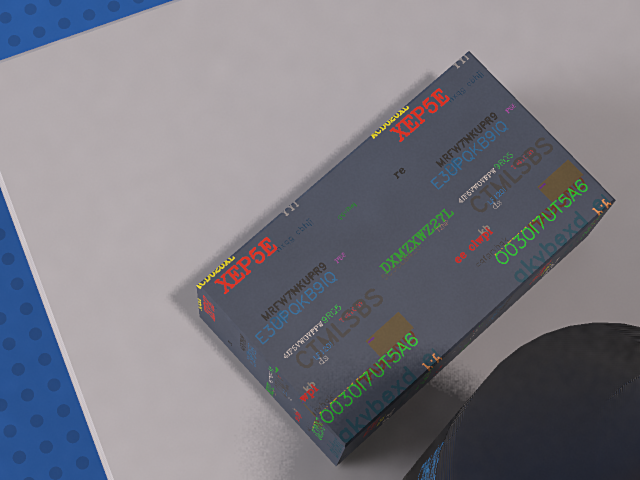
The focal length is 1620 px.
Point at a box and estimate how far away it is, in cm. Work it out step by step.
Location: (401, 256)
Edges: (259, 382), (541, 124)
Apparent span = √((541 − 259)² + (382 − 124)²) = 382 px
True span ≈ 13.2 cm
Distance from the camera = focal length × true span / apparent span = 1620 × 13.2 / 382 = 56.0 cm
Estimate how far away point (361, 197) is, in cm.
54.3
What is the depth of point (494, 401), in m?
0.378
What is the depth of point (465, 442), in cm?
38.2
